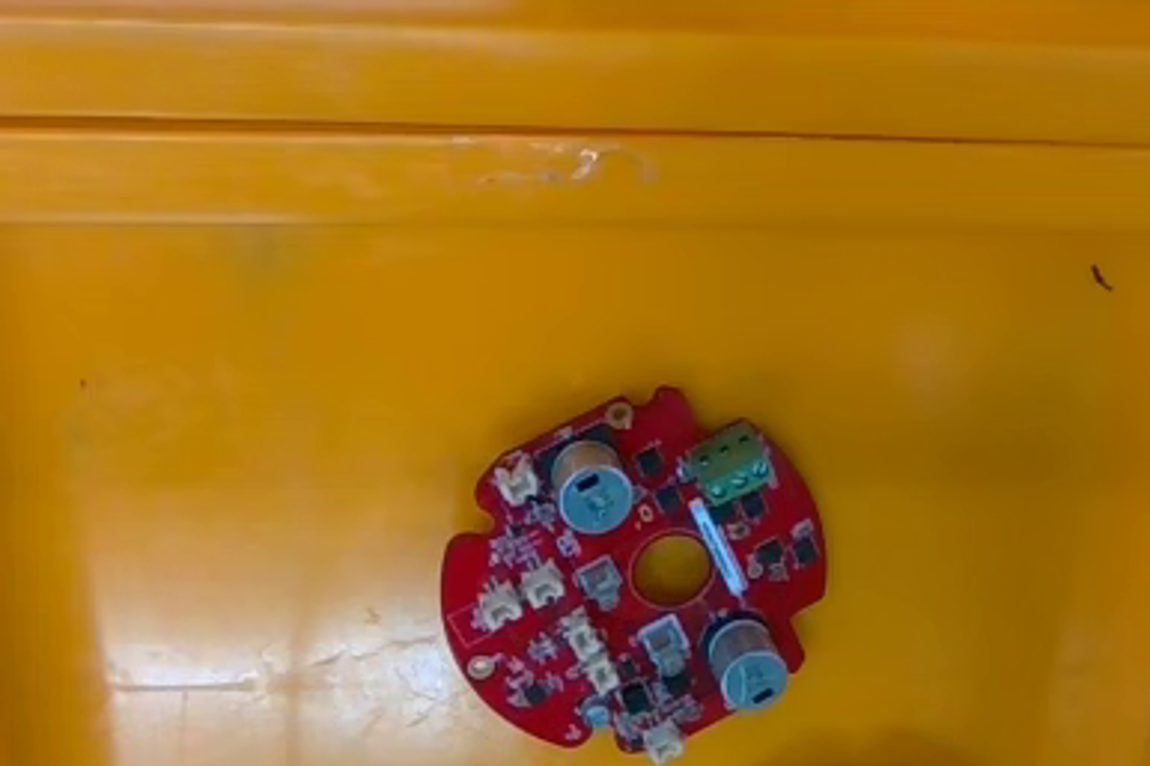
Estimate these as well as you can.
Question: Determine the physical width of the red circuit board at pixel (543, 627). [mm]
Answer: 91 millimeters.

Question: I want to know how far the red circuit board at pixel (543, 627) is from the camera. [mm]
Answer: 273 millimeters.

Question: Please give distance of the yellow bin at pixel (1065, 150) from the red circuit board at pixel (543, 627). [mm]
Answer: 160 millimeters.

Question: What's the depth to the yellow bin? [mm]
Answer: 189 millimeters.

